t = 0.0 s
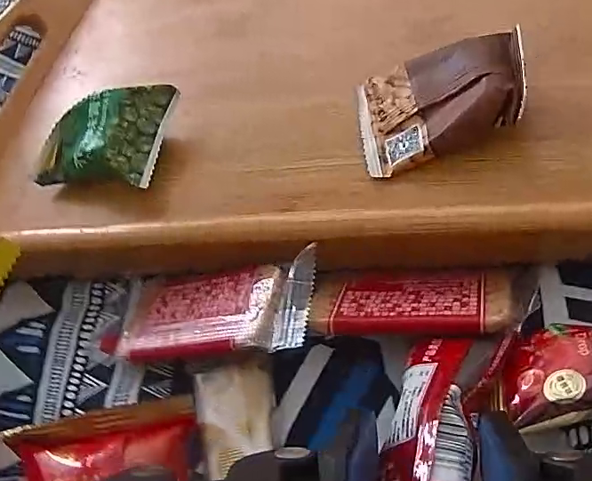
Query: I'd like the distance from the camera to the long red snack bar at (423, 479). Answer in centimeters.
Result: 13.3
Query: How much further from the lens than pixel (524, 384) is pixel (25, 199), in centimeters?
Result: 12.8
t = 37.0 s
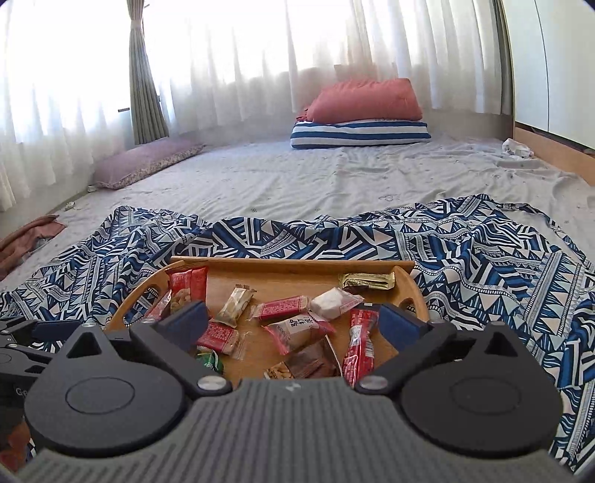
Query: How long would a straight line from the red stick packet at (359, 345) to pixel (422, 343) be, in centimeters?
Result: 18.3
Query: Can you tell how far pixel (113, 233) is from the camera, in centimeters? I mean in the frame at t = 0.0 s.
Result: 23.6
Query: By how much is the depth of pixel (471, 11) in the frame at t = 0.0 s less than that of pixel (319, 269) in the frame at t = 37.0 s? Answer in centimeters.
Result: 8.8
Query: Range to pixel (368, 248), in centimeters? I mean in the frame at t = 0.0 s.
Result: 21.1
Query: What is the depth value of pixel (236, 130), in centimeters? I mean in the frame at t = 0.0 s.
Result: 28.1
